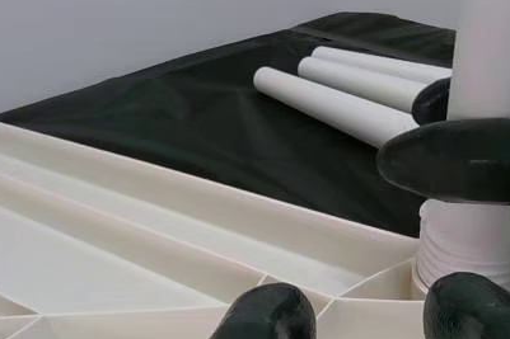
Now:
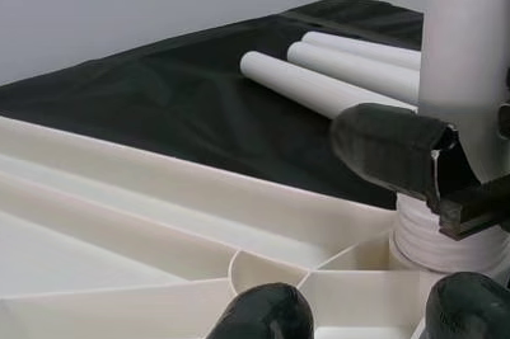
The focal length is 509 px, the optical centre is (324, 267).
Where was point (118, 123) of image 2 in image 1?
[143, 139]
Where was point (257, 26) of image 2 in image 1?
[269, 41]
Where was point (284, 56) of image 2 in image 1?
[295, 71]
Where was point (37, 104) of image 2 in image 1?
[65, 122]
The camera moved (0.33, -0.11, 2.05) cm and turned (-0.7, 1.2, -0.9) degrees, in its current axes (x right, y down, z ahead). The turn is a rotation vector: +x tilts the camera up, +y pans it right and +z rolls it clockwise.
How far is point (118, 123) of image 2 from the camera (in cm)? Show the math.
In image 1: (143, 139)
Lens distortion: small
With the camera's turn undone = (143, 139) rotated by (0.7, -1.2, 0.9) degrees = (132, 128)
Parallax in x = 132 - 118 = 14 px
Pixels from centre = 132 - 324 = -192 px
Depth = (focal length * move right - pixels from centre * move ahead) / parallax = (509 * 0.33 - (-192) * 2.05) / 14 = (167.97 - (-393.6)) / 14 = 561.57 / 14 = 40.1 cm
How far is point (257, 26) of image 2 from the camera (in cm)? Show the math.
In image 1: (269, 41)
Lens distortion: small
With the camera's turn undone = (269, 41) rotated by (0.7, -1.2, 0.9) degrees = (261, 32)
Parallax in y = 32 - 26 = 6 px, too small to triangulate
Estimated depth ~ 58.9 cm
